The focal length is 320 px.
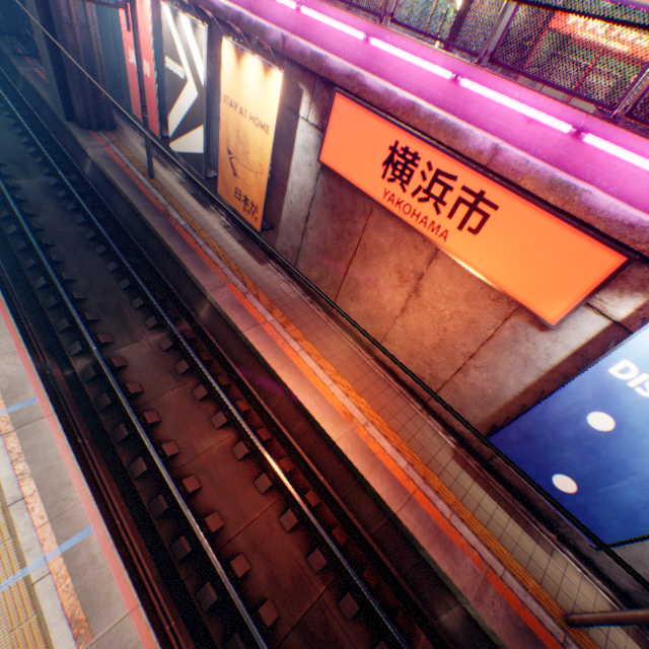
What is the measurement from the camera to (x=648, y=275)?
4.90 metres

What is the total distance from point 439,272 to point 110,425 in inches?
342

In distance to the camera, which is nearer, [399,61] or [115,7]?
[399,61]

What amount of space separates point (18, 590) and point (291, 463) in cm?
517

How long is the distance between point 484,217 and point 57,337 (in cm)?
1141

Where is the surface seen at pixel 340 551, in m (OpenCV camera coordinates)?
(0.36, 5.19, 7.44)

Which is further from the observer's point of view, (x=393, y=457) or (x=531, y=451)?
(x=393, y=457)

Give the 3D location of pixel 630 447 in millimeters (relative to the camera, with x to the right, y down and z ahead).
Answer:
(5016, 2022, 5324)

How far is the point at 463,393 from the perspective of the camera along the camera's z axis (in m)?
8.05

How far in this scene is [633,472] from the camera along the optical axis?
542 centimetres

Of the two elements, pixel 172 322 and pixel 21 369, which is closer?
pixel 21 369

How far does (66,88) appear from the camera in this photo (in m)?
14.3

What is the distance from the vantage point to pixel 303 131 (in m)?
8.71

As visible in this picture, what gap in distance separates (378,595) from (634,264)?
7.98m

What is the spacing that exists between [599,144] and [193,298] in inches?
418

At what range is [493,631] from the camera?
6.20 meters

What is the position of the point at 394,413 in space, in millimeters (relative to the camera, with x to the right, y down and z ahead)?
(1933, 2433, 8898)

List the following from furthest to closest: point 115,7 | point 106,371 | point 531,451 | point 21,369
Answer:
point 115,7 → point 106,371 → point 21,369 → point 531,451

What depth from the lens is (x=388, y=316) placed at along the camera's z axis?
891cm

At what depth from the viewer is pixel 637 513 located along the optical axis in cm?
560

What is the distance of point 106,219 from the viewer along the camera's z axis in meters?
13.0

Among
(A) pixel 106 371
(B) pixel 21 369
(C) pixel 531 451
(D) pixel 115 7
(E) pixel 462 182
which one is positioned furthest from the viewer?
(D) pixel 115 7

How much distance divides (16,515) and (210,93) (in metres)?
12.5
